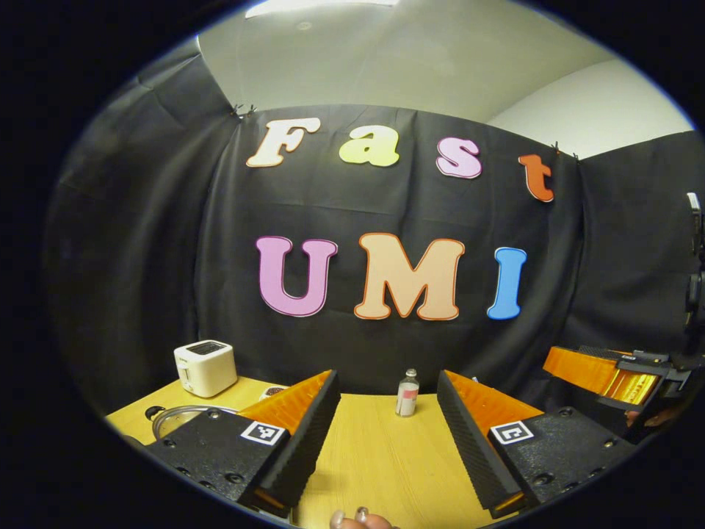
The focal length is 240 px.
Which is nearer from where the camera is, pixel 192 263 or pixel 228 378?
pixel 228 378

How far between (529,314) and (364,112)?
1133 mm

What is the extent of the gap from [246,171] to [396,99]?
43.18 inches

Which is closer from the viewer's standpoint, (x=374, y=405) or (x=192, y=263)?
(x=374, y=405)

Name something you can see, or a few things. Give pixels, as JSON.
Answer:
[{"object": "shiny metal pot", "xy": [172, 420]}]

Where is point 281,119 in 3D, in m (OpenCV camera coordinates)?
(-0.364, -0.763, 0.871)

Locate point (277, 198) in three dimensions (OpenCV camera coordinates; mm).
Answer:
(-288, -282, 828)

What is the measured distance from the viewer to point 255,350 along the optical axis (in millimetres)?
768

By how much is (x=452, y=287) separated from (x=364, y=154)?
0.624 meters

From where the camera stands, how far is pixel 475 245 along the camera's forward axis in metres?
0.705

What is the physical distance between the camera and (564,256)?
597 mm

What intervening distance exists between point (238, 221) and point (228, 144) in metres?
0.472

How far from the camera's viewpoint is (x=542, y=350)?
617 mm

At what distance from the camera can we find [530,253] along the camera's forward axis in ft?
2.201

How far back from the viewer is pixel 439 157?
754mm

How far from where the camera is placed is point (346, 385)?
28.26 inches

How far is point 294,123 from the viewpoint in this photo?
854 millimetres

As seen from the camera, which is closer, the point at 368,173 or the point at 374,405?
the point at 374,405
